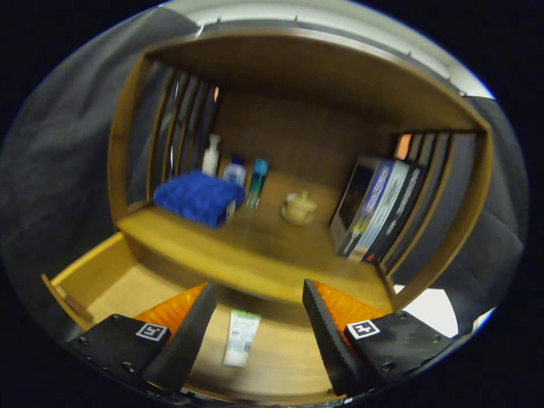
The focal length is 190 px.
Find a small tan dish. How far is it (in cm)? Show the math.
Position in the image: (298, 208)
Edges: (284, 203), (314, 212)
Apparent size = sqrt((314 - 284)^2 + (212 - 203)^2) = 31 px
Actual size: about 8.5 cm
Depth = focal length * actual size / apparent size = 190 * 8.5 / 31 = 52.1 cm
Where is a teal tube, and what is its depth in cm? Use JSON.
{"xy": [258, 179], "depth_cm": 52.0}
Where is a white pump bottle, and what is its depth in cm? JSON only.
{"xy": [211, 154], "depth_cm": 52.4}
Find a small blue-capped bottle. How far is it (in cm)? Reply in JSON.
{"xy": [236, 170], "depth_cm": 53.0}
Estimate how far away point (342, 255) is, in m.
0.374
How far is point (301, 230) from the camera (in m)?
0.455
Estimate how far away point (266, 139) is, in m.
0.524
